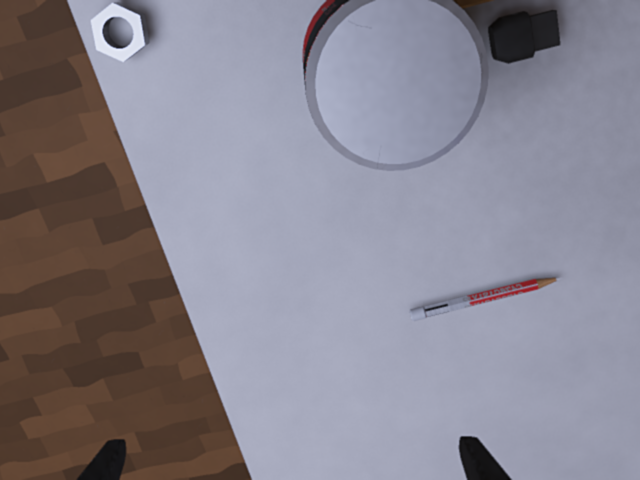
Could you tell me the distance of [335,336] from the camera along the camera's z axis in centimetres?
43.8

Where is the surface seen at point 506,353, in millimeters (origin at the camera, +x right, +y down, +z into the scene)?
(121, 74, 447)

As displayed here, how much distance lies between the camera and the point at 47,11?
111.2 cm

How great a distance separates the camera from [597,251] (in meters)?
0.423

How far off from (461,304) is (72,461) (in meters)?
1.262

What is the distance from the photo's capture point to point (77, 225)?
49.14 inches

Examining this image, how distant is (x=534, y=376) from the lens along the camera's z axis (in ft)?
1.490

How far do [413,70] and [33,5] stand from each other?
3.376 ft

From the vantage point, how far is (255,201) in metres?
0.404

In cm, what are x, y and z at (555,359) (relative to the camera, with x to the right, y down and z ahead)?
(15.3, 7.8, 45.0)

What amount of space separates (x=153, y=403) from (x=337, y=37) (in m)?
1.251

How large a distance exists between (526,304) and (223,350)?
0.640ft

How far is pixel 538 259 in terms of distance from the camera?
424 millimetres

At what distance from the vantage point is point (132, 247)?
1.268m
